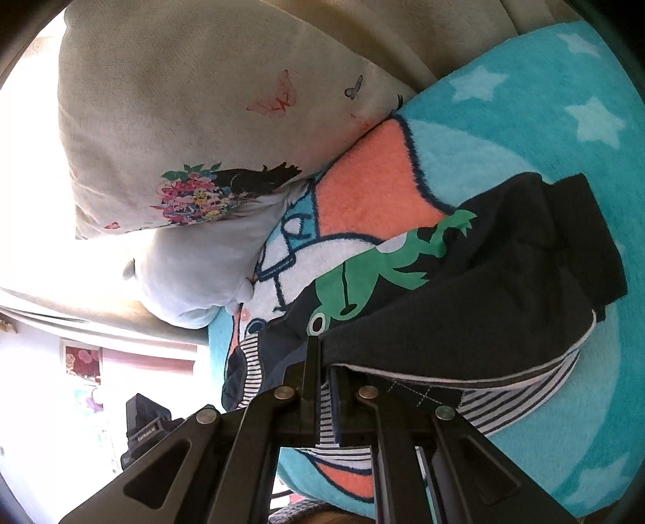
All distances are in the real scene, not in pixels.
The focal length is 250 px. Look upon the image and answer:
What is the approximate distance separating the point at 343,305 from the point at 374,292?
3.5 cm

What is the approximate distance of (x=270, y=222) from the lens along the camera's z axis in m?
0.32

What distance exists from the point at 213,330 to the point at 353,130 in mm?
464

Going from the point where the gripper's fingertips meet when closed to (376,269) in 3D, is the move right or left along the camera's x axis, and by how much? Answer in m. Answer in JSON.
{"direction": "right", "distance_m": 0.043}

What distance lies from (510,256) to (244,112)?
0.626 feet

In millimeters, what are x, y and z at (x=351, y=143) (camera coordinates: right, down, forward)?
(31, -139, 226)

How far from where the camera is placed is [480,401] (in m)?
0.10

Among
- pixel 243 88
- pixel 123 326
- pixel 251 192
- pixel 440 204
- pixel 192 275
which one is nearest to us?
pixel 243 88

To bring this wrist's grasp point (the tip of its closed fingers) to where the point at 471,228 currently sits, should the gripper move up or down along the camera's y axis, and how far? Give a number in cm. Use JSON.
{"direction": "up", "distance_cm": 6.7}

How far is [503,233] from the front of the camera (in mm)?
111

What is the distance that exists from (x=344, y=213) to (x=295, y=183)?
0.09 m

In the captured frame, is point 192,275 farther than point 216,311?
No

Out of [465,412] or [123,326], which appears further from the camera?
[123,326]

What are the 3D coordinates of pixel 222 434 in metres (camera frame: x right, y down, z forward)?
(-0.031, 0.048, 0.061)

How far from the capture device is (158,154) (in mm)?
134

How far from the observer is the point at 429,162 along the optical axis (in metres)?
0.17

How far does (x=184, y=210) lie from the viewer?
22.3 cm

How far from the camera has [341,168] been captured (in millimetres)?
239

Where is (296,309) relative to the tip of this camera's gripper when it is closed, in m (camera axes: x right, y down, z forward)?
(-0.028, -0.004, 0.133)

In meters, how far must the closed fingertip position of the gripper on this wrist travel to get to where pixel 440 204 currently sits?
0.13

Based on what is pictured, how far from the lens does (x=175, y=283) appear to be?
0.34 m

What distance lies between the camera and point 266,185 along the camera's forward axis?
233mm

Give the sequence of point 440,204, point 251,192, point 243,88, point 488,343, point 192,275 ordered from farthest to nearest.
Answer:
point 192,275, point 251,192, point 440,204, point 243,88, point 488,343

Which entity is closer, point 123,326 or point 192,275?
point 192,275

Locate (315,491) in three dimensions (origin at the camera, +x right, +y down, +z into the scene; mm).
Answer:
(-7, 243, 206)

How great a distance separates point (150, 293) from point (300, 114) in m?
0.39

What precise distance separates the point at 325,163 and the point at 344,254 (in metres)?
0.10
